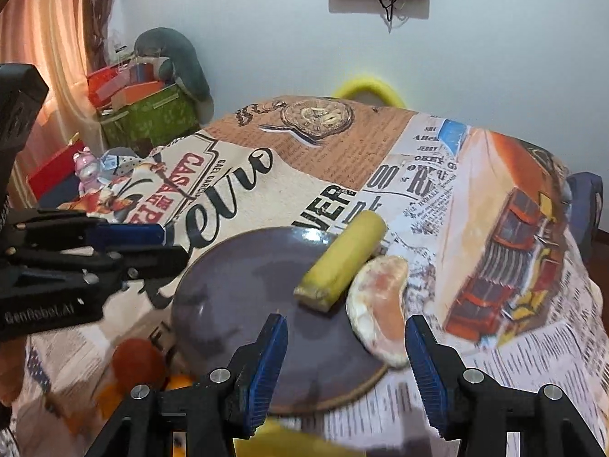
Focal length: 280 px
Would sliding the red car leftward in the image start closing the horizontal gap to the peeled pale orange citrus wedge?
yes
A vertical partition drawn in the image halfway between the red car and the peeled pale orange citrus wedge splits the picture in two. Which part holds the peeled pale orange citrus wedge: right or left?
left
